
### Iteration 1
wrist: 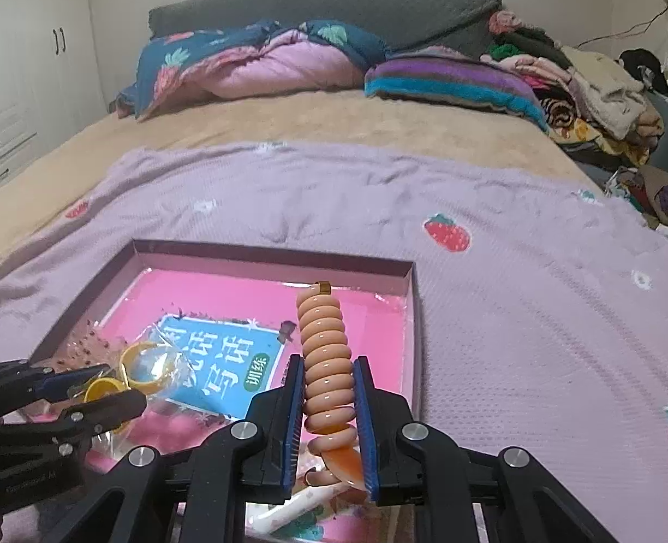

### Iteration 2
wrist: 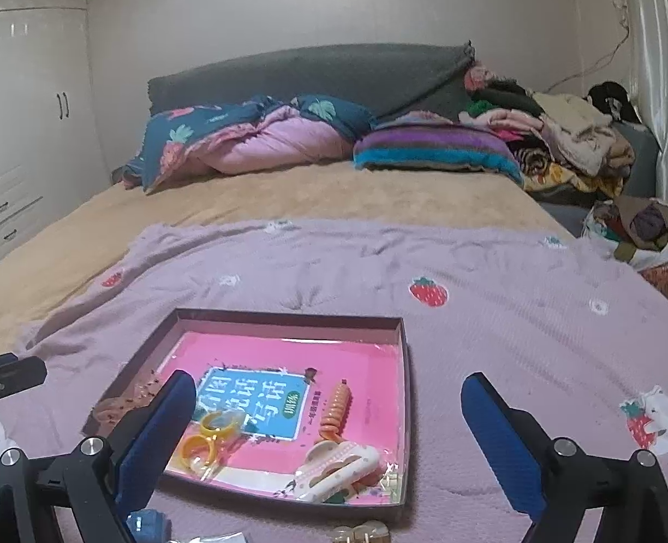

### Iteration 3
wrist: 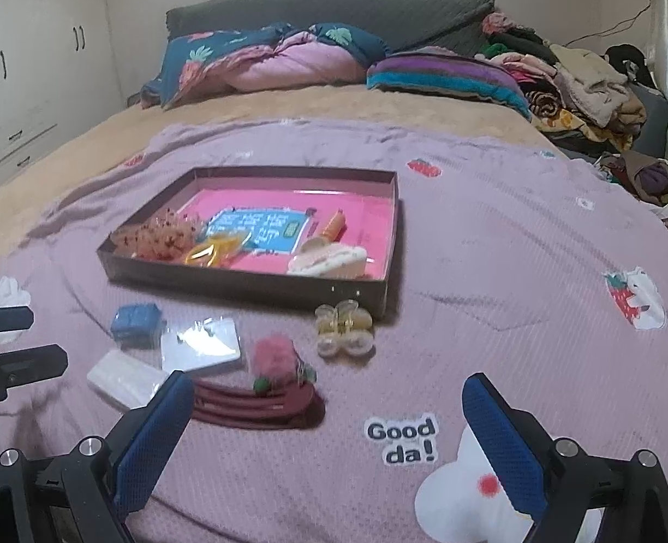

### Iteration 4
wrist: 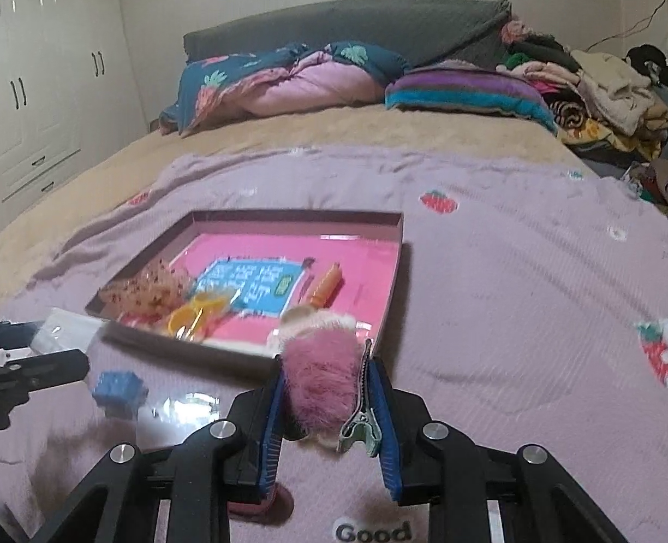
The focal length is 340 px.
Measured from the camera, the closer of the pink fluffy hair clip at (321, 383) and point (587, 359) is the pink fluffy hair clip at (321, 383).
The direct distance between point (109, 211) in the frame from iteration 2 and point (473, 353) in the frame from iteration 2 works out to 134.7 cm.
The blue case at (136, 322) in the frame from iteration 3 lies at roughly 24.4 cm from the camera.
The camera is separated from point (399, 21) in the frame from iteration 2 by 169.4 cm.
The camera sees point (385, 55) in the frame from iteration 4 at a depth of 115.4 cm.
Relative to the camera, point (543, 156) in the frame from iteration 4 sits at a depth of 64.6 cm.
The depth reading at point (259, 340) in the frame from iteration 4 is 28.6 cm.
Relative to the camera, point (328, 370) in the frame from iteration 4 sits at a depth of 11.2 cm.
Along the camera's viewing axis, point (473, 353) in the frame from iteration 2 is 35.6 cm out.
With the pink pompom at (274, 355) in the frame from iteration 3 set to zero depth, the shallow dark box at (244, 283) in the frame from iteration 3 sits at 5.2 cm.
